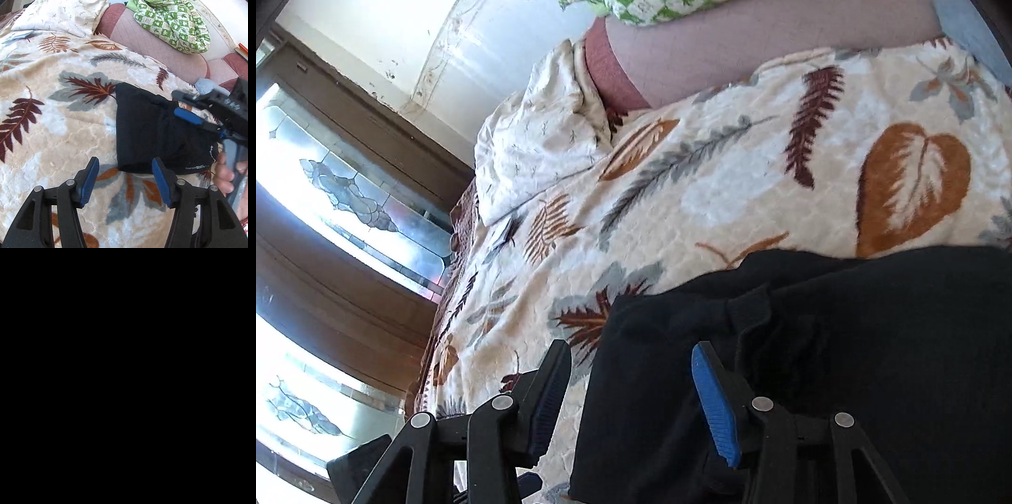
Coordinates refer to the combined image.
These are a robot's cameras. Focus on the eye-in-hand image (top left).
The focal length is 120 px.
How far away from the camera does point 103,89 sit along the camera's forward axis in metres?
0.241

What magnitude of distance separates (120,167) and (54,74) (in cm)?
22.1

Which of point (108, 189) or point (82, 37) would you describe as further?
point (82, 37)

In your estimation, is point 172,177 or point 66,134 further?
point 66,134

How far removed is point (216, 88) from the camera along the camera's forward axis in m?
0.504

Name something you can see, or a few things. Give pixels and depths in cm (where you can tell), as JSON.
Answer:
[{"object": "pillow", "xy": [60, 15]}, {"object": "blanket", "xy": [49, 114], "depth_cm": 15.4}, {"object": "bundled cloth", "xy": [173, 25]}, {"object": "pants", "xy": [151, 133], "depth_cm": 18.0}]

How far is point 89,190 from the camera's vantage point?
7.5 cm

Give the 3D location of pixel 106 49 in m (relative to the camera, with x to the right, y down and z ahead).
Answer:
(-0.064, -0.268, 0.356)

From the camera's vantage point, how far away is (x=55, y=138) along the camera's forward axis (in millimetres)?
143

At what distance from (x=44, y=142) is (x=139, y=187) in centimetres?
15.5

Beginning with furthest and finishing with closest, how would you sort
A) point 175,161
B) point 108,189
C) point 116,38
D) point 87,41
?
point 116,38
point 87,41
point 175,161
point 108,189

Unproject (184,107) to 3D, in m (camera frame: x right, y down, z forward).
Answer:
(0.224, -0.064, 0.392)

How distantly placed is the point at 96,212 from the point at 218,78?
993 millimetres

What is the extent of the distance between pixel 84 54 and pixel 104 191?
329 millimetres

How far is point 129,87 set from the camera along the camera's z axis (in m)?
0.217

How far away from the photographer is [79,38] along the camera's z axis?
32.1cm

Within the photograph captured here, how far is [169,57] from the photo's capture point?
51.3cm

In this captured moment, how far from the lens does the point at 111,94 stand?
0.794ft
